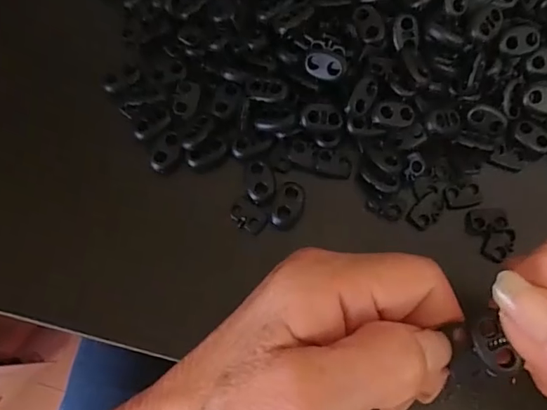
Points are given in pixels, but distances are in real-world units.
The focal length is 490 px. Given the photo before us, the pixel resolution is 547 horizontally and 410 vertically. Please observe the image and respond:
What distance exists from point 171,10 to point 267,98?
0.073 meters

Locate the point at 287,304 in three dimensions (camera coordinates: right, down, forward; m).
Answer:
(0.004, 0.031, 0.152)

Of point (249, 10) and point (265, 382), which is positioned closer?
point (265, 382)

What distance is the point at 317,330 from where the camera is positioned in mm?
148

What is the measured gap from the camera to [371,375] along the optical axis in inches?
5.44

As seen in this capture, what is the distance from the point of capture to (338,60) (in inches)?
9.08

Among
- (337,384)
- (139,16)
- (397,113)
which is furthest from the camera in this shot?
(139,16)

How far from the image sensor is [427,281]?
159 mm

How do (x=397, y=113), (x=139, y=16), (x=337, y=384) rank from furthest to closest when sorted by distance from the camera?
1. (x=139, y=16)
2. (x=397, y=113)
3. (x=337, y=384)

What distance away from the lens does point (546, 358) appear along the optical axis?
14.6 centimetres

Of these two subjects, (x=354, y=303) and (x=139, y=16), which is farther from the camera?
(x=139, y=16)

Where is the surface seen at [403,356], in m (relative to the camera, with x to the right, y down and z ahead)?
(0.037, 0.044, 0.140)

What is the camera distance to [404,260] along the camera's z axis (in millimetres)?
163

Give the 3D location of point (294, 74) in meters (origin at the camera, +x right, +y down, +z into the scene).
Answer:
(0.010, -0.063, 0.238)

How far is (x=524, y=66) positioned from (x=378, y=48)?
0.076m

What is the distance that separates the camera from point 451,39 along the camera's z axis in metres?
0.234

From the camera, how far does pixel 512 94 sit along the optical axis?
243 millimetres

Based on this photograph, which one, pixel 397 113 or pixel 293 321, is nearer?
pixel 293 321

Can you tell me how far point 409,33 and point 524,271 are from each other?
0.438 ft

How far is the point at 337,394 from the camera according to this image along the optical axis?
0.445ft

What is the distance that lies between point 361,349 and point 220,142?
0.444ft

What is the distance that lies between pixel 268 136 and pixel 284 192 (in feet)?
0.097

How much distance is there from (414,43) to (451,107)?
0.036m
